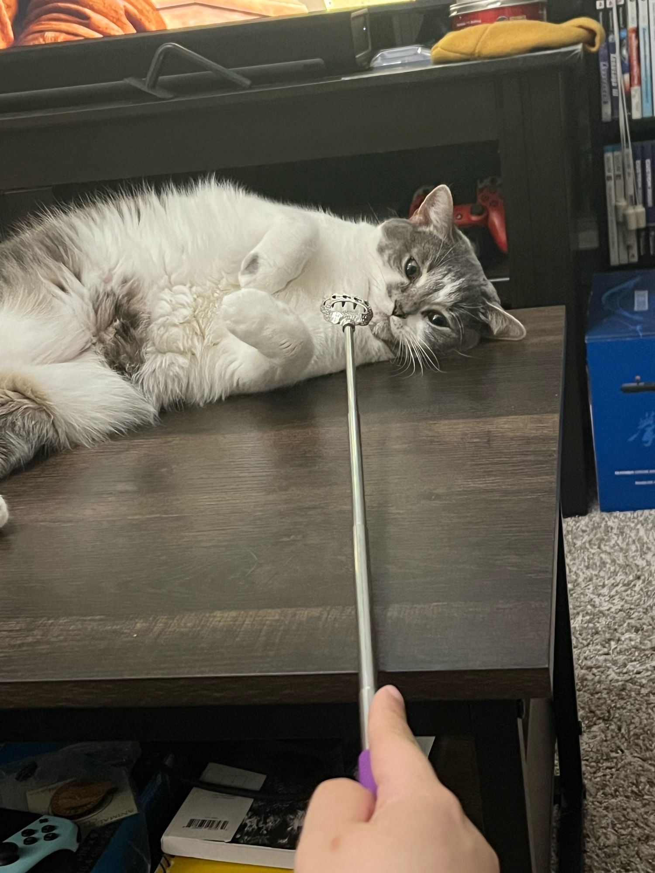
Which one's nearer, the yellow plush object or the telescoping metal rod at column 366, row 647? Answer: the telescoping metal rod
How far does the yellow plush object extend at its longest in m? Answer: 0.21 meters
